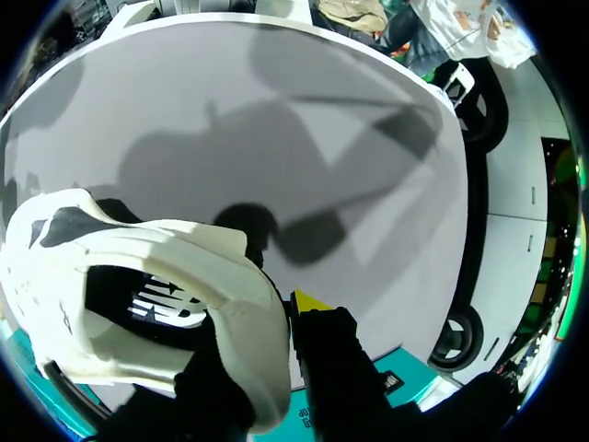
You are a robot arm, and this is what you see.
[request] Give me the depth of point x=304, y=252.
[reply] approx. 232 mm
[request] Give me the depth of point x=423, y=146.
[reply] approx. 298 mm
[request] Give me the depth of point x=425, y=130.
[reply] approx. 300 mm
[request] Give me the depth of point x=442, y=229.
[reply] approx. 337 mm
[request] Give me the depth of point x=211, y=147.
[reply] approx. 189 mm
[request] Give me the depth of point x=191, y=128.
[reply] approx. 179 mm
